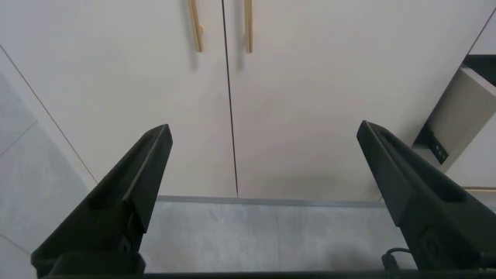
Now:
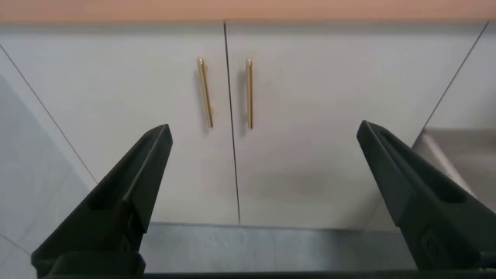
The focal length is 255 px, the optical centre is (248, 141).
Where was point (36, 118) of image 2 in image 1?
out of view
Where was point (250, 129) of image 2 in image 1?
[249, 53]
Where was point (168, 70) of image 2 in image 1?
out of view
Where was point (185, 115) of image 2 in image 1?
[167, 38]
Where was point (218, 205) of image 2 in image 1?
[212, 171]
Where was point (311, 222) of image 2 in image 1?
[319, 194]
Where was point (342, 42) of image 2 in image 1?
out of view
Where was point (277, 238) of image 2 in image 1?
[280, 214]
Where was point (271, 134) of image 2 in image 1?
[274, 66]
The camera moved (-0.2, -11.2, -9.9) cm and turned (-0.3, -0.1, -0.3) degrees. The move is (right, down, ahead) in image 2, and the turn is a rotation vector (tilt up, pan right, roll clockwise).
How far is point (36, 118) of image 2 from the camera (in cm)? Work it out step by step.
Same point in image 1: out of view, so can't triangulate
Depth ~ 50.8 cm
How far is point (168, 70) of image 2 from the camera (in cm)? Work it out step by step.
Same point in image 1: out of view, so can't triangulate
Depth ~ 41.9 cm
